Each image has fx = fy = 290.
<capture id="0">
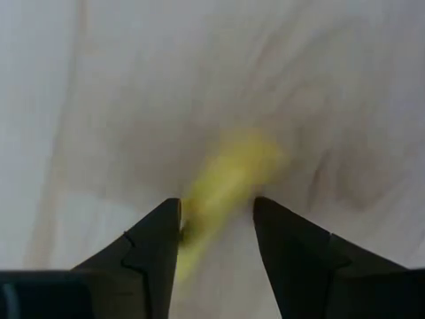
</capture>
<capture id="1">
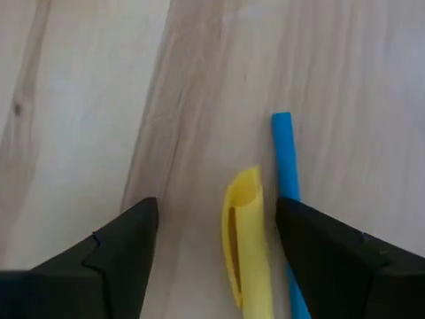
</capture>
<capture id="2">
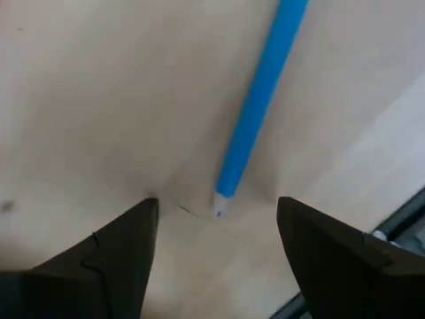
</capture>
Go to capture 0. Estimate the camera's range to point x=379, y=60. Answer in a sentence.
Measured from the camera, point x=379, y=60 is 10 cm away.
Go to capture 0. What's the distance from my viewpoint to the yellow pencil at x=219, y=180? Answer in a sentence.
The photo places the yellow pencil at x=219, y=180 at a depth of 11 cm.
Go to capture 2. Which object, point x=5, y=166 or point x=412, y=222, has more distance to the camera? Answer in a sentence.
Between point x=412, y=222 and point x=5, y=166, the one that lies farther from the camera is point x=412, y=222.
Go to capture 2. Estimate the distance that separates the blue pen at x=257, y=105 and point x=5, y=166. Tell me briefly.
Straight-line distance, the blue pen at x=257, y=105 to point x=5, y=166: 9 cm.
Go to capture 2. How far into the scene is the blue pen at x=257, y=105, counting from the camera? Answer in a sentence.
The depth of the blue pen at x=257, y=105 is 11 cm.
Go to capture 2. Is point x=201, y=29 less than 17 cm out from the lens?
Yep
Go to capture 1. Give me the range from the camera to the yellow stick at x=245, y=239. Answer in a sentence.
The yellow stick at x=245, y=239 is at a depth of 11 cm.
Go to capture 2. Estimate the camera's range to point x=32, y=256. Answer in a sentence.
Point x=32, y=256 lies at roughly 12 cm from the camera.
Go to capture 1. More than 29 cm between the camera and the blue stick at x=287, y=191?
Nope
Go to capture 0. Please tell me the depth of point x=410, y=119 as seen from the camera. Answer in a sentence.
Looking through the camera, point x=410, y=119 is about 10 cm away.
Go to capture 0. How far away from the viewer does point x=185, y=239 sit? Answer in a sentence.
Seen from the camera, point x=185, y=239 lies at a depth of 12 cm.
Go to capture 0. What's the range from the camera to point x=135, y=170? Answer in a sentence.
From where the picture was taken, point x=135, y=170 is about 11 cm away.
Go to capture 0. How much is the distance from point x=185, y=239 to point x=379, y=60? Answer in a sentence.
In the real scene, point x=185, y=239 and point x=379, y=60 are separated by 10 cm, point to point.
